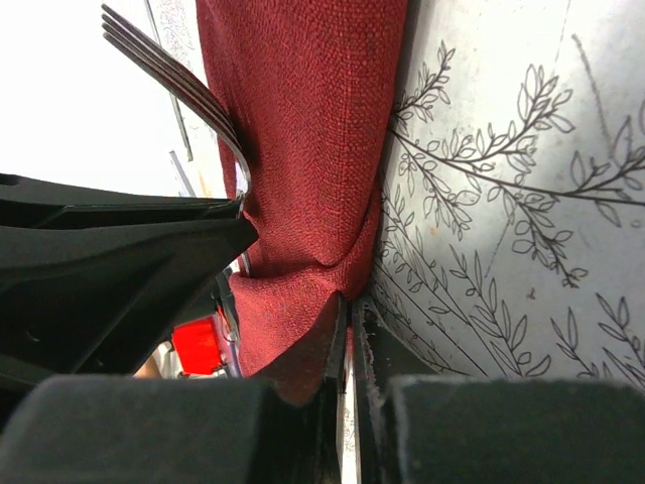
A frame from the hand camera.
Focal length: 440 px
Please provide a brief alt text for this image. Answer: Two black grippers handling red fabric and a fork
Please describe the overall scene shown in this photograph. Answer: Black gripper jaws at the bottom of the view pinch a piece of textured red fabric, while another black gripper at the left holds a metal fork beside it. The surface on the right is pale and decorated with dark leafy branches. A bright red object is partly visible at the lower left.
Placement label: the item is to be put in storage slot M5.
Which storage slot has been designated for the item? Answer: Slot M5
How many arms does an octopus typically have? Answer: Eight arms
distance from camera to the cloth at (x=313, y=121)? Measure in metres. Leave out the unit. Answer: 0.109
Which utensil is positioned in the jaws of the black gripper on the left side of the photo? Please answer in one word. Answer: Fork
